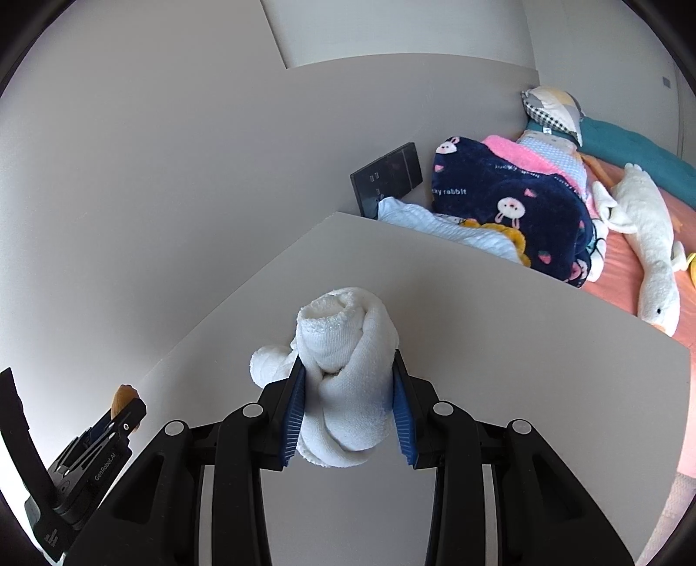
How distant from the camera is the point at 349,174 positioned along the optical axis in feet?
1.200

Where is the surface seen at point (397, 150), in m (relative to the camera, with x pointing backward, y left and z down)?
(-0.405, -0.085, -0.243)

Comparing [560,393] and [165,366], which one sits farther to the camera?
[165,366]

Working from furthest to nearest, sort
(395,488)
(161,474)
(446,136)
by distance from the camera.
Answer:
(446,136) → (395,488) → (161,474)

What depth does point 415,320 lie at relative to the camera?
0.209 meters

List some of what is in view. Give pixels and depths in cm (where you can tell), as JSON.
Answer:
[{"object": "black panel", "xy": [387, 179], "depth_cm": 41.2}, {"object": "rolled white towel", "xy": [344, 370], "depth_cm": 9.6}, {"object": "plush goose", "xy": [648, 244]}, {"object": "roll", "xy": [122, 396]}, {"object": "table", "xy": [522, 348], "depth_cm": 16.3}, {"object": "navy rabbit blanket", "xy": [509, 196], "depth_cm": 33.2}]

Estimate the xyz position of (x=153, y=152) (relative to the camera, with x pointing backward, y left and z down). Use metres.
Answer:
(-0.177, 0.185, -0.134)

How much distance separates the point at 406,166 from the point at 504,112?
2.626 ft

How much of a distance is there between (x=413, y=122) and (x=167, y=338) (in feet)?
1.716

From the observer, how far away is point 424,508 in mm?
113

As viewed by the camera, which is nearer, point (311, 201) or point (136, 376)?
point (136, 376)

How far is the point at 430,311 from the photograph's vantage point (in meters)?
0.211

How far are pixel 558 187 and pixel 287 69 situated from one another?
1.376 feet

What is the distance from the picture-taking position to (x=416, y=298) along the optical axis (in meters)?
0.225

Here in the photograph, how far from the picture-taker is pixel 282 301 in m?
0.272

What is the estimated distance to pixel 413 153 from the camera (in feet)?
1.412

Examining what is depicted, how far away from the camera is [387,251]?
0.278m

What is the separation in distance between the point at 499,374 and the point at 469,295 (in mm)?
76
